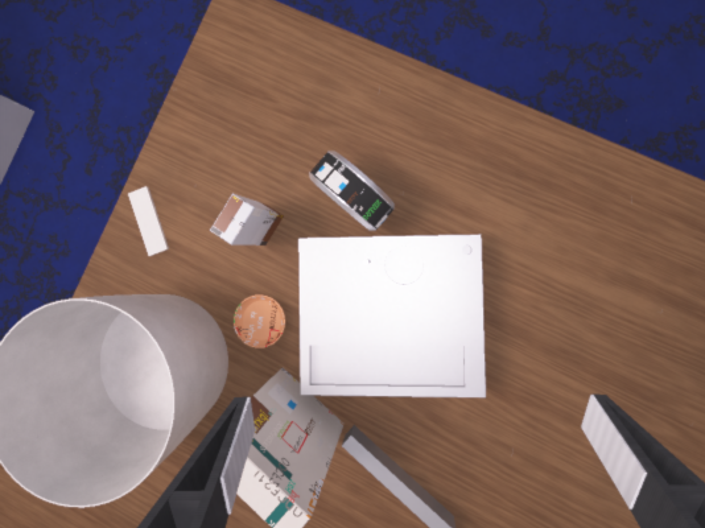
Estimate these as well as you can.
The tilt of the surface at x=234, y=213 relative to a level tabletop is 0 deg.
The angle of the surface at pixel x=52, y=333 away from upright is 4 deg.
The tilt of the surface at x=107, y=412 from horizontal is 83 deg.
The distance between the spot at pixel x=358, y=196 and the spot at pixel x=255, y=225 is 105 mm.
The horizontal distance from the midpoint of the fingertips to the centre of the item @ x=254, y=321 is 163 mm.
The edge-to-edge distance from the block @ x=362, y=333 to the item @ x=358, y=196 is 6 mm.
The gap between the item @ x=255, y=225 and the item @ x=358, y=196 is 51 mm.
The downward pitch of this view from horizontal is 82 deg.
